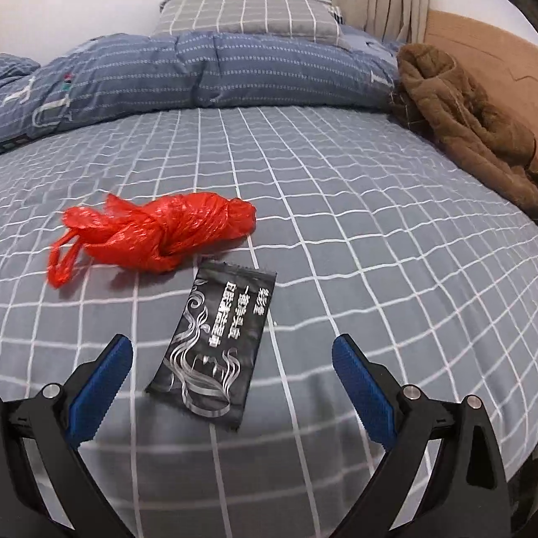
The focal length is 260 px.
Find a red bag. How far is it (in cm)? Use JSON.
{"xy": [150, 236], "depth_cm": 16.8}
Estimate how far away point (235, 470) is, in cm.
11.2
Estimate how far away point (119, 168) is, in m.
0.346
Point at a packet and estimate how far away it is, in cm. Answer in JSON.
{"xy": [206, 370], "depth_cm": 15.4}
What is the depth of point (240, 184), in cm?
30.0
